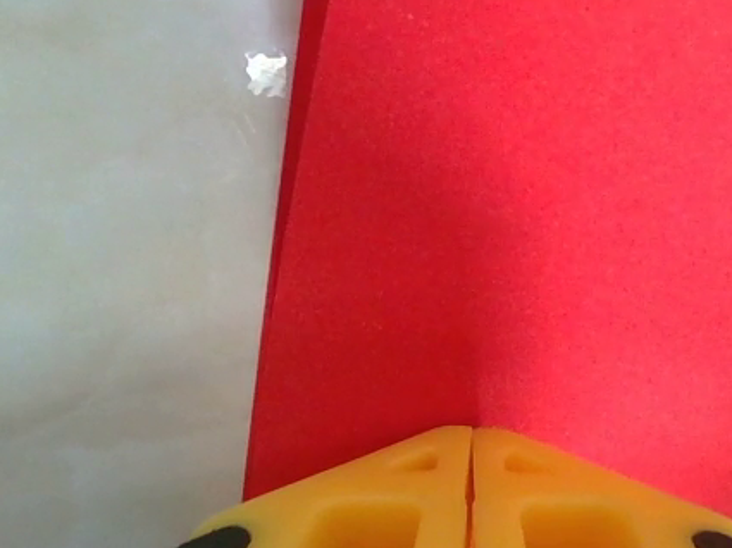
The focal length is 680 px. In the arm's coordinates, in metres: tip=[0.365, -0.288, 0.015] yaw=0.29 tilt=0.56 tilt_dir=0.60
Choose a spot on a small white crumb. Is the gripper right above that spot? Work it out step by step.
Small white crumb: pixel (266, 68)
Where the gripper would land: (472, 457)
Error right in the image: about -0.024 m
Error up in the image: about 0.054 m
Image right, in the arm's axes = (cos(yaw), sin(yaw)) = (cos(0.29), sin(0.29)) = (0.958, 0.286)
Image up, in the arm's axes = (-sin(yaw), cos(yaw)) = (-0.286, 0.958)
Move = error right * image right + error up * image up = -0.024 * (0.958, 0.286) + 0.054 * (-0.286, 0.958) = (-0.038, 0.045) m
Target = tip + move = (0.365, -0.288) + (-0.038, 0.045) = (0.327, -0.243) m
Length of the move = sqrt((-0.038)^2 + 0.045^2) = 0.059 m
Lined up (within 0.02 m)? 0.059 >= 0.02, so no
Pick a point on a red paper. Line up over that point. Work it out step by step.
Red paper: pixel (634, 45)
Where the gripper would land: (472, 457)
Error right in the image: about 0.022 m
Error up in the image: about 0.055 m
Image right, in the arm's axes = (cos(yaw), sin(yaw)) = (cos(0.29), sin(0.29)) = (0.958, 0.286)
Image up, in the arm's axes = (-sin(yaw), cos(yaw)) = (-0.286, 0.958)
Move = error right * image right + error up * image up = 0.022 * (0.958, 0.286) + 0.055 * (-0.286, 0.958) = (0.005, 0.059) m
Target = tip + move = (0.365, -0.288) + (0.005, 0.059) = (0.370, -0.229) m
Length of the move = sqrt(0.005^2 + 0.059^2) = 0.059 m
Already lined up (within 0.02 m)? 0.059 >= 0.02, so no
